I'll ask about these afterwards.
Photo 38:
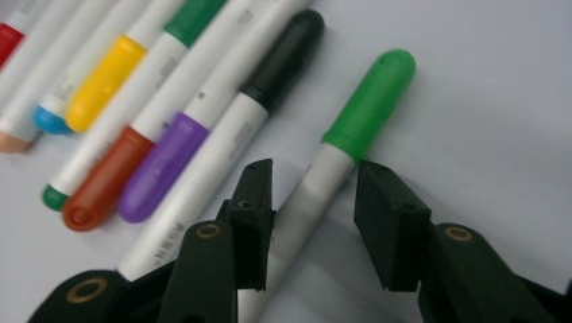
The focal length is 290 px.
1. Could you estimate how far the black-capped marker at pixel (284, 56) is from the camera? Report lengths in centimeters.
About 11.7 cm
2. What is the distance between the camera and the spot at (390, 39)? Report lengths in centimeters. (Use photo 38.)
About 12.5 cm
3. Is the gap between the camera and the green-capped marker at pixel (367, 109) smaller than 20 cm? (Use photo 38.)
Yes
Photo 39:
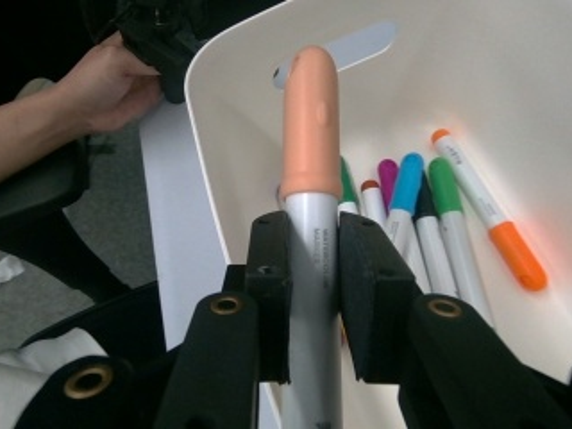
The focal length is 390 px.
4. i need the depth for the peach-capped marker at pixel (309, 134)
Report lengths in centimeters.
About 10.7 cm
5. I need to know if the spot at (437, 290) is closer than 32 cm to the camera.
Yes
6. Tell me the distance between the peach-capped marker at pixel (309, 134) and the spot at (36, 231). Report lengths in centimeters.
About 40.8 cm
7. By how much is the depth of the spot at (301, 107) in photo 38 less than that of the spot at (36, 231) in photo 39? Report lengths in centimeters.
28.1 cm
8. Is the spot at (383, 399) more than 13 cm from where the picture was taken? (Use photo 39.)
Yes
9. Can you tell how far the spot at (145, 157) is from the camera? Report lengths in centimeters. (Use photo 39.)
About 37.1 cm
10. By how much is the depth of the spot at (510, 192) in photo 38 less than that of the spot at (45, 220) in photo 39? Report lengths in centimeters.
29.6 cm
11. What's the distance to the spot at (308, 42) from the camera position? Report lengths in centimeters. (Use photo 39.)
About 22.9 cm
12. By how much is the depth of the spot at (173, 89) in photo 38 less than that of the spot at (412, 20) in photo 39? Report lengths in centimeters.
11.5 cm
